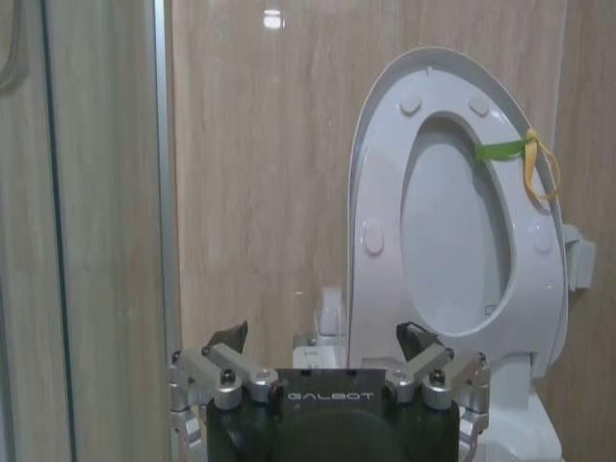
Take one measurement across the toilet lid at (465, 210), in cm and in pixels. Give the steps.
True size ≈ 36.2 cm
Endpoints: (349, 209), (559, 212)
Size in the image = √((559 - 349)² + (212 - 209)²) = 210 px
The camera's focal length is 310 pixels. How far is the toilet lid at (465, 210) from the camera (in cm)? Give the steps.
Distance = focal length · true size / size in the image = 310 · 36.2 / 210 = 53.4 cm
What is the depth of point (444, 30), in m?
0.821
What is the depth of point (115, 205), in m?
0.675
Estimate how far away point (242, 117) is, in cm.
80.8
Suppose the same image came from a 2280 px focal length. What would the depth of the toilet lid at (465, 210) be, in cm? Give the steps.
Distance = focal length · true size / size in the image = 2280 · 36.2 / 210 = 393.0 cm
